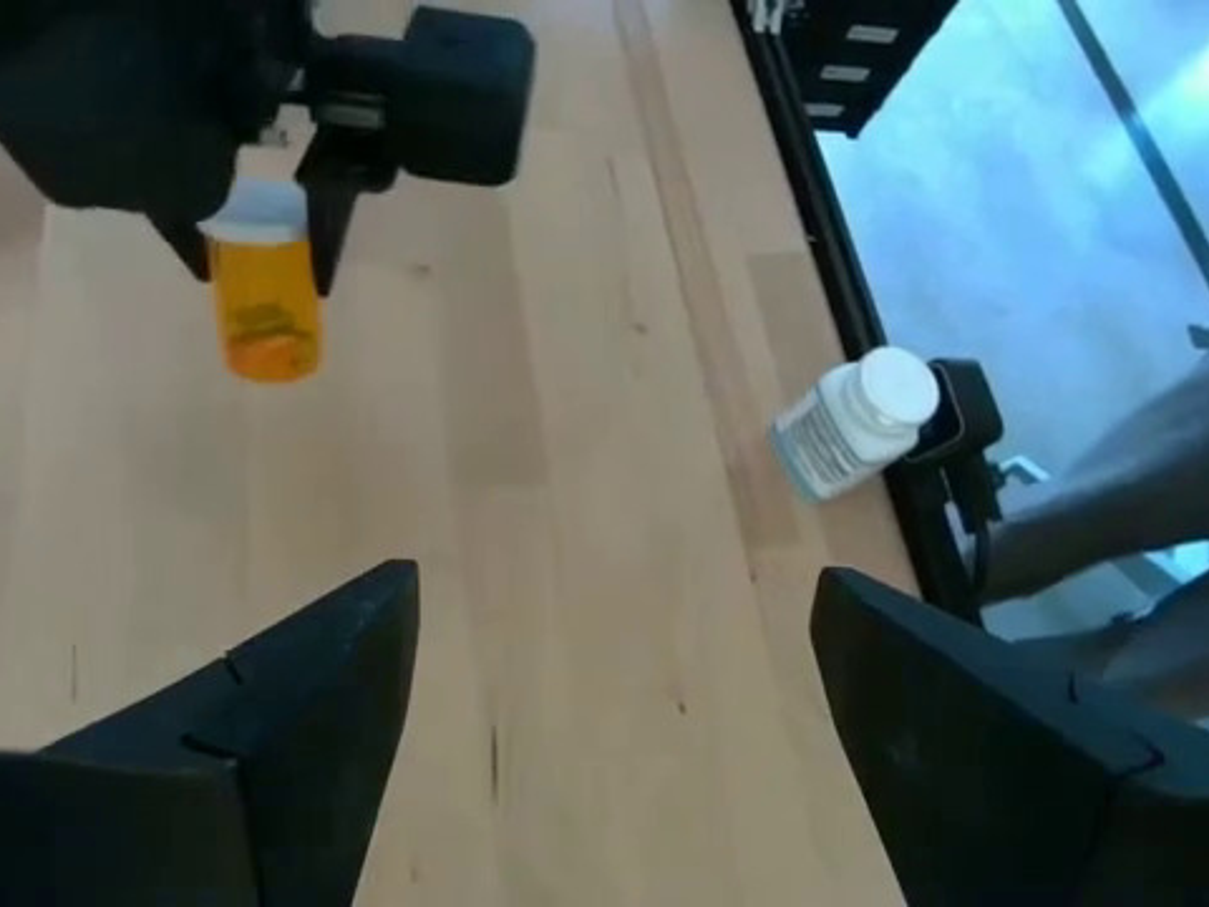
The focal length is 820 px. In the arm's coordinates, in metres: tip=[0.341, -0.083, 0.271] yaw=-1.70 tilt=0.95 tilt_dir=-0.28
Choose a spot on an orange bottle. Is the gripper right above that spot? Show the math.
Orange bottle: pixel (268, 301)
Where the gripper would land: (434, 865)
Offset right in the image ≈ -0.087 m
Offset up in the image ≈ 0.174 m
Image right, in the arm's axes = (cos(yaw), sin(yaw)) = (cos(-1.70), sin(-1.70)) = (-0.129, -0.992)
Image up, in the arm's axes = (-sin(yaw), cos(yaw)) = (0.992, -0.129)
Move = offset right × image right + offset up × image up = -0.087 × (-0.129, -0.992) + 0.174 × (0.992, -0.129) = (0.184, 0.064) m
Goal = tip + move = (0.341, -0.083) + (0.184, 0.064) = (0.525, -0.019) m
Length of the move = √(0.184² + 0.064²) = 0.195 m
Lined up (within 0.02 m)? 0.195 ≥ 0.02, so no
